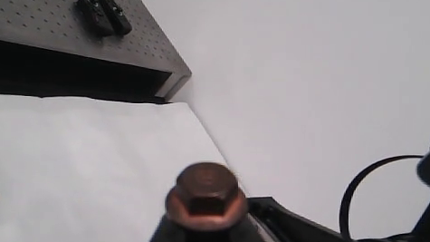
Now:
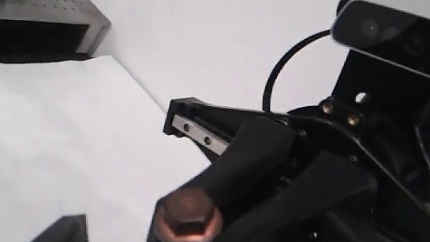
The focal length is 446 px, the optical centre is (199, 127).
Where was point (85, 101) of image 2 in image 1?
[157, 143]
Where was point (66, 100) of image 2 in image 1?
[141, 140]
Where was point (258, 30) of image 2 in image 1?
[336, 101]
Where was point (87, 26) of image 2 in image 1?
[169, 74]
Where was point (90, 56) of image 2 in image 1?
[167, 101]
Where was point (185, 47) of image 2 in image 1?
[259, 106]
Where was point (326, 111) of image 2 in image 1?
moved
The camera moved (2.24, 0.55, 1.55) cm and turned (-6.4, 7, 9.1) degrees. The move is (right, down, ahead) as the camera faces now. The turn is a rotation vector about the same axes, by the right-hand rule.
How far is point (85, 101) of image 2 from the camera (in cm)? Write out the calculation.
In image 1: (157, 143)
Lens distortion: small
With the camera's turn undone = (157, 143) rotated by (6.4, -7, -9.1) degrees = (100, 104)
Disparity in x = 100 - 85 = 15 px
Pixels from centre = 100 - 199 = -99 px
Depth = (focal length * move right - pixels from centre * move ahead) / disparity = (446 * 2.24 - (-99) * 1.55) / 15 = (999.04 - (-153.45)) / 15 = 1152.49 / 15 = 76.8 cm
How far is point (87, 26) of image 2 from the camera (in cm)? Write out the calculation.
In image 1: (169, 74)
Lens distortion: small
With the camera's turn undone = (169, 74) rotated by (6.4, -7, -9.1) degrees = (100, 31)
Disparity in x = 100 - 87 = 13 px
Pixels from centre = 100 - 199 = -99 px
Depth = (focal length * move right - pixels from centre * move ahead) / disparity = (446 * 2.24 - (-99) * 1.55) / 13 = (999.04 - (-153.45)) / 13 = 1152.49 / 13 = 88.7 cm
